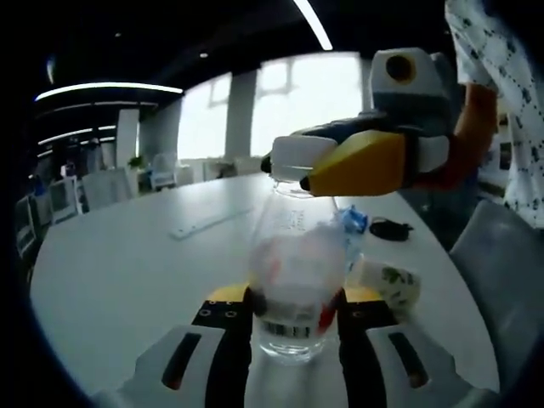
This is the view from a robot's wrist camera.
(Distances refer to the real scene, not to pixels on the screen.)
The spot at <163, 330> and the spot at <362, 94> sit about 2.76 metres from each other.
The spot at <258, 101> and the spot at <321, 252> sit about 3.17 metres from each other.
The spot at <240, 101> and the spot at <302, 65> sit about 1.25 metres from each other.
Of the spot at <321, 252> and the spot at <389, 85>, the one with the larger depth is the spot at <389, 85>.
